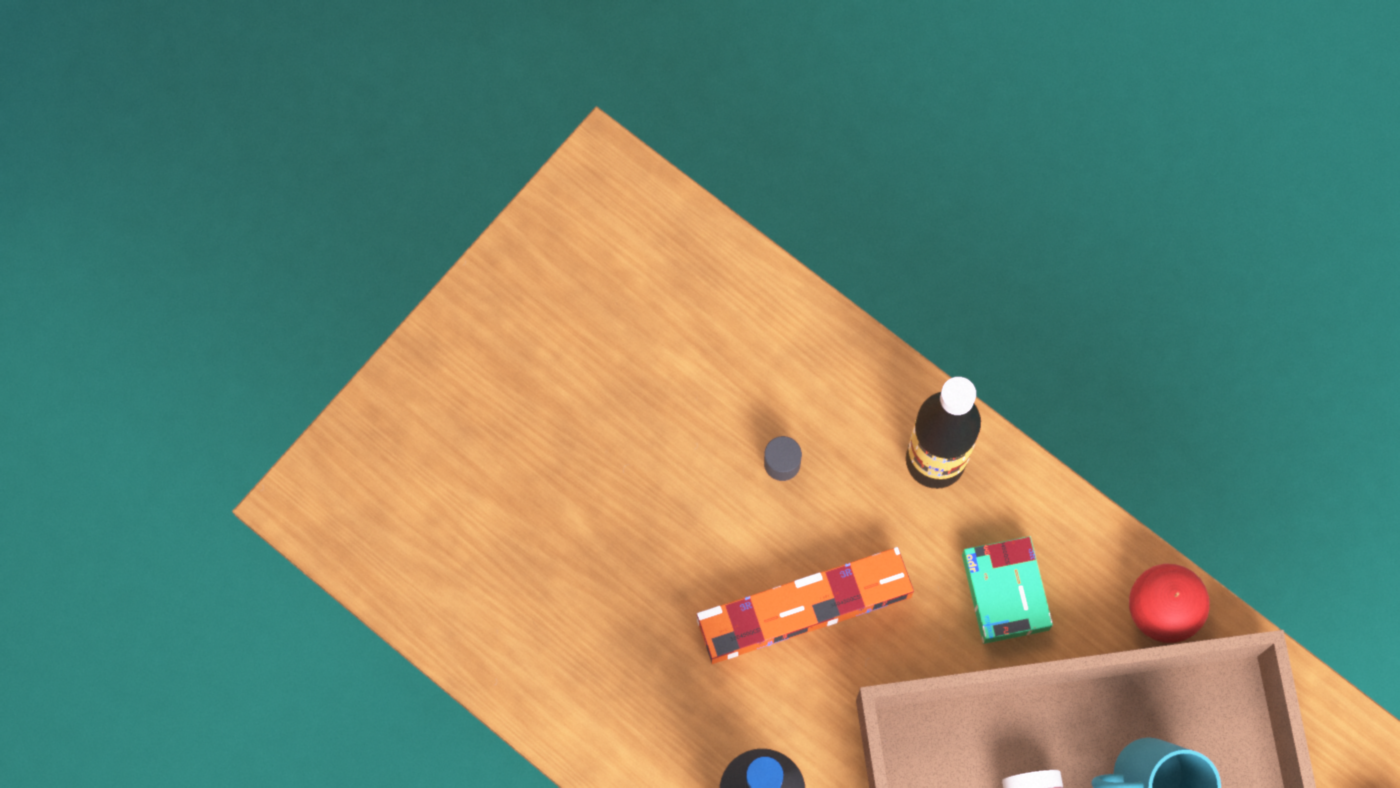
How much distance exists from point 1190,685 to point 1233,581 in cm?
80.2

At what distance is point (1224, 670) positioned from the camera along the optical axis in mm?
2269

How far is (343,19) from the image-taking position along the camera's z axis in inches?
128.71

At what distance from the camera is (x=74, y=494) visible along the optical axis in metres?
3.080

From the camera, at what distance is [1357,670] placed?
3.003 metres

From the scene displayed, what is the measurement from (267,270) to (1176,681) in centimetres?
144.2

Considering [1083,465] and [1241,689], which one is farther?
[1083,465]

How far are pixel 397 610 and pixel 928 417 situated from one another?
551mm

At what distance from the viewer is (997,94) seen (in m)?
3.231

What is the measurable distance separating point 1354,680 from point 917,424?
3.515ft

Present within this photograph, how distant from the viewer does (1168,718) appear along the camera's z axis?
88.84 inches

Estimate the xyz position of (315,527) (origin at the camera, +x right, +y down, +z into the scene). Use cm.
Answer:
(-37.8, 13.1, 231.8)

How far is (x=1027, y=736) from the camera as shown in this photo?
2.253 meters

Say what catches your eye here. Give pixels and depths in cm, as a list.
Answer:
- bottle (944,435): 217.2 cm
- box (1006,590): 226.8 cm

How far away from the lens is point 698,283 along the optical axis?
7.832 feet

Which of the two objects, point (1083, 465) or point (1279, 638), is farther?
point (1083, 465)

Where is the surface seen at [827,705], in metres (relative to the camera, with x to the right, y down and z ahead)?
(0.122, 0.299, 2.265)

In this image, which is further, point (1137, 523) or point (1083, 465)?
point (1083, 465)
